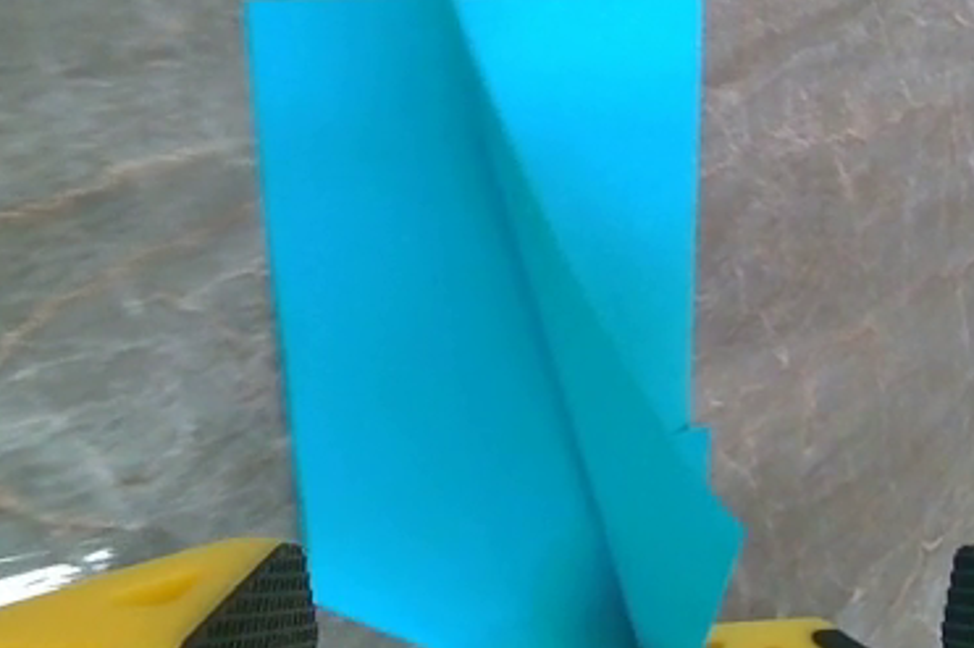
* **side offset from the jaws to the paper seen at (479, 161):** 0.027 m left
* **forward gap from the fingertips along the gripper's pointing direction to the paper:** 0.101 m
